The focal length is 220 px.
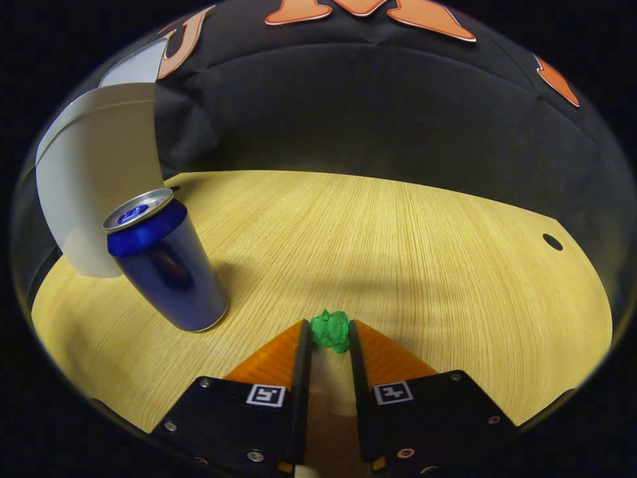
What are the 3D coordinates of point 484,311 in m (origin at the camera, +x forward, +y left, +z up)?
(0.132, -0.146, -0.071)

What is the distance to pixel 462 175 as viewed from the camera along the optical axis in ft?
1.00

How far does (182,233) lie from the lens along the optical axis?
0.10 m

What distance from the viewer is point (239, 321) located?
0.14 m

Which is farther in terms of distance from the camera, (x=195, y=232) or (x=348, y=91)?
(x=348, y=91)

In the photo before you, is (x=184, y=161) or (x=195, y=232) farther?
(x=184, y=161)

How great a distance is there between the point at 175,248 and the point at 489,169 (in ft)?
1.48

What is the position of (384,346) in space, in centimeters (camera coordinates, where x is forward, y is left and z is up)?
(9.9, -3.6, -6.7)

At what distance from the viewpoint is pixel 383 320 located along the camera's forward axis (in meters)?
0.14

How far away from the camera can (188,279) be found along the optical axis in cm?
11.3

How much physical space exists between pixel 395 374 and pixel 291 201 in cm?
27.7

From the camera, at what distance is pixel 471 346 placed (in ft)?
0.36

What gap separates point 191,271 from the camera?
11.5cm

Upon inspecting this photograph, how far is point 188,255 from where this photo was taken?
111 mm

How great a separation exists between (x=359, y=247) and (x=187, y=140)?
498 millimetres

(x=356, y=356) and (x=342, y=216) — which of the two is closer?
(x=356, y=356)

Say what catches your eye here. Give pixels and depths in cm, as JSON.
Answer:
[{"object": "green crumpled paper", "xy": [331, 330], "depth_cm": 12.5}, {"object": "blue pop can", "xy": [164, 262], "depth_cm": 9.5}]

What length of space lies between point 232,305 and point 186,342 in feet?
0.19
